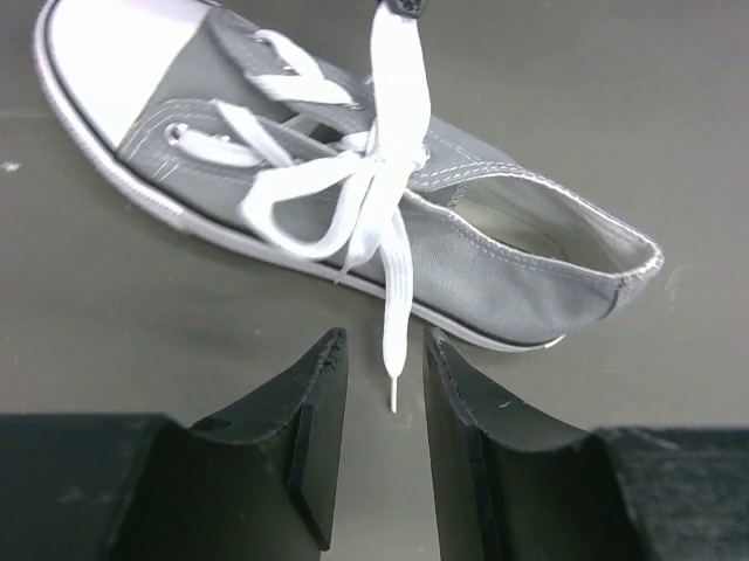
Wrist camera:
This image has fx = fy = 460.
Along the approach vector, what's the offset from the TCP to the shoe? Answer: 3.5 cm
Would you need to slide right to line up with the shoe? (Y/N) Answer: N
